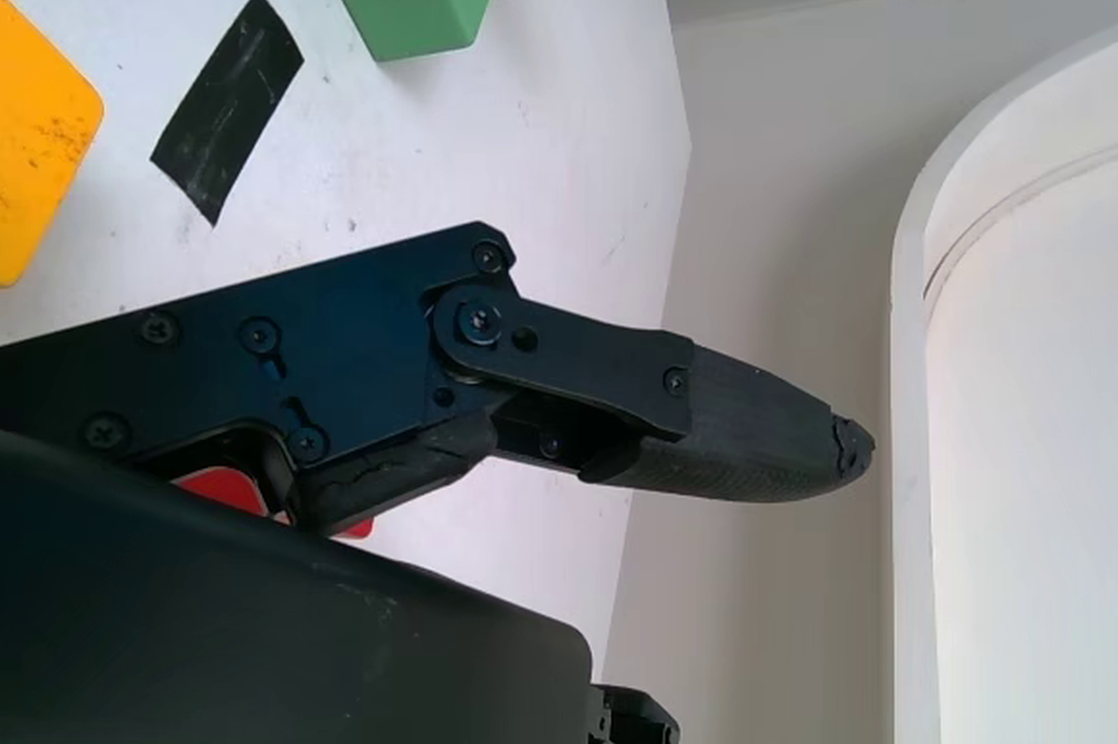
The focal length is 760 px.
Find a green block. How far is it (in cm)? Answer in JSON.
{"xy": [407, 16], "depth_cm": 30.0}
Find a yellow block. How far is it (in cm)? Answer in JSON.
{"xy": [0, 116], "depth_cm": 13.0}
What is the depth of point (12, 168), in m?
0.133
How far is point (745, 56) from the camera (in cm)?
98.0
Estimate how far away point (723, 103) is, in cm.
95.8
